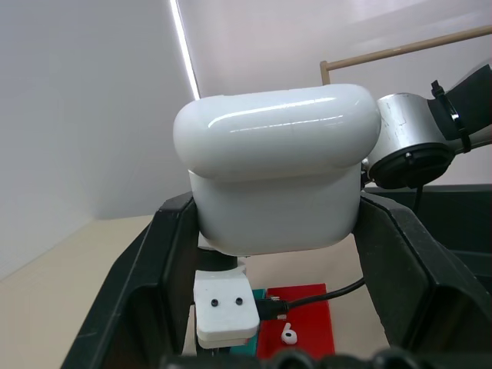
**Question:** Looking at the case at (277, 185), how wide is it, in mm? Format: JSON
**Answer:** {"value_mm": 46}

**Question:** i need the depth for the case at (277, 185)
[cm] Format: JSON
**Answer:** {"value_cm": 8.4}

